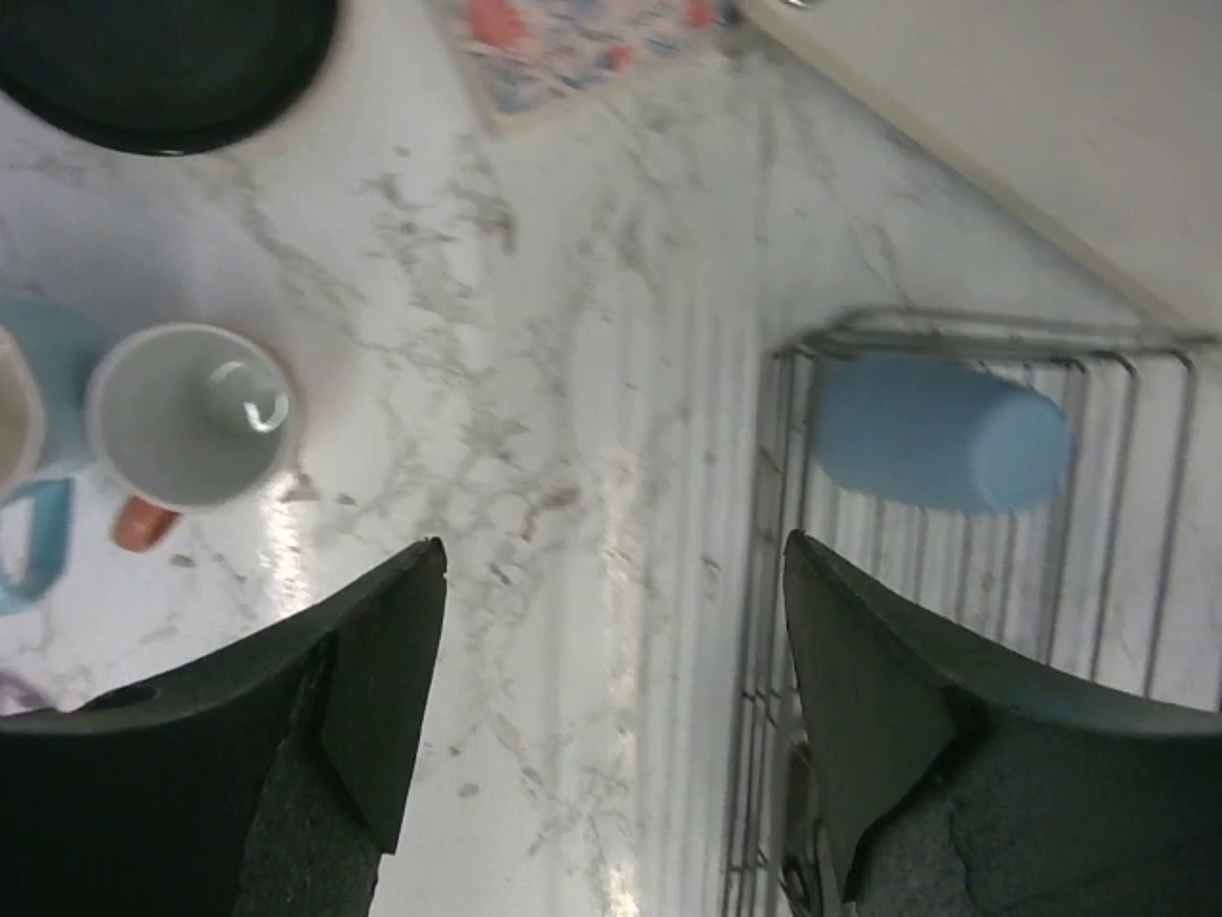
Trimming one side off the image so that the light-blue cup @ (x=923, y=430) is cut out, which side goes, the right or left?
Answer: right
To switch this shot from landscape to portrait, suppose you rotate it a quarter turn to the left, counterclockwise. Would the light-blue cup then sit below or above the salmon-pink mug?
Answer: above
